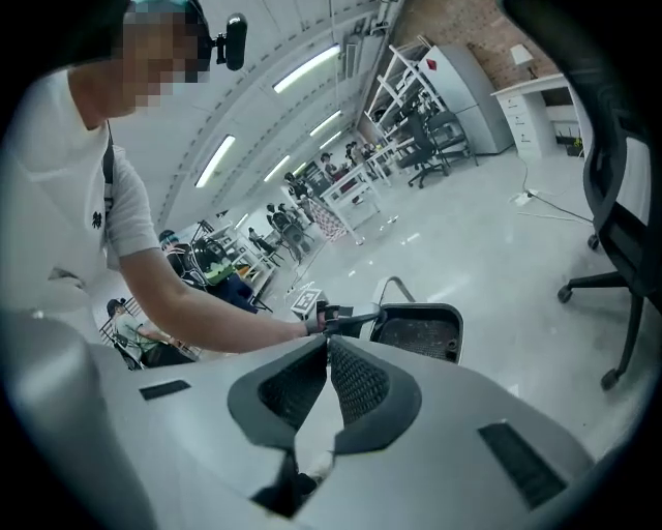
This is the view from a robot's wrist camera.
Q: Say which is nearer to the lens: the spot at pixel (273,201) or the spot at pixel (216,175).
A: spot at pixel (216,175)
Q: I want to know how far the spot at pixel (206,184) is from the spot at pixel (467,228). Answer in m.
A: 4.61
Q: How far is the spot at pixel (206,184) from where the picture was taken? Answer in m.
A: 2.84
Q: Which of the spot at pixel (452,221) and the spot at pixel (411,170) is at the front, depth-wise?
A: spot at pixel (452,221)
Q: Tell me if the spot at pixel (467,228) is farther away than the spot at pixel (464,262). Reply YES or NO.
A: YES.
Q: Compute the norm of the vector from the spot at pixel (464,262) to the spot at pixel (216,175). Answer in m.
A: 4.56
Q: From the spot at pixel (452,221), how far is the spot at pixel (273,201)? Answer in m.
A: 4.89
